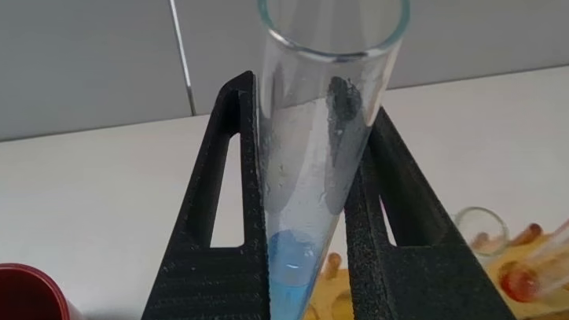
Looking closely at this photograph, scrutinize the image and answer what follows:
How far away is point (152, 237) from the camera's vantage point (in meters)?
0.389

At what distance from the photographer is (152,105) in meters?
0.425

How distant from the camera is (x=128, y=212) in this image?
400mm

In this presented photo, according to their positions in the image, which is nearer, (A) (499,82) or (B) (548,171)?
(B) (548,171)

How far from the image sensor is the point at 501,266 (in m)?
0.287

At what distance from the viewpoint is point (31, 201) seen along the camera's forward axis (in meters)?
0.403

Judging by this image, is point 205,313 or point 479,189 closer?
point 205,313

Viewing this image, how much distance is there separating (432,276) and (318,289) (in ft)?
0.675

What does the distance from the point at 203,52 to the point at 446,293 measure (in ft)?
1.088

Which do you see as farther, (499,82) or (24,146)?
(499,82)

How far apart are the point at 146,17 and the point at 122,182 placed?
0.144 metres

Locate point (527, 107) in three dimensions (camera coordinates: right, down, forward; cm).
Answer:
(21.8, -4.8, 46.5)

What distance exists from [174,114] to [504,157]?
0.283m

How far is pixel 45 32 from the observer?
33.2 cm

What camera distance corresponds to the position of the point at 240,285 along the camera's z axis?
0.078 m

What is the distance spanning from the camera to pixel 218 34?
36.7 centimetres

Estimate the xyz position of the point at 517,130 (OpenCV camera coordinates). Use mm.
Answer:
(201, -27, 450)
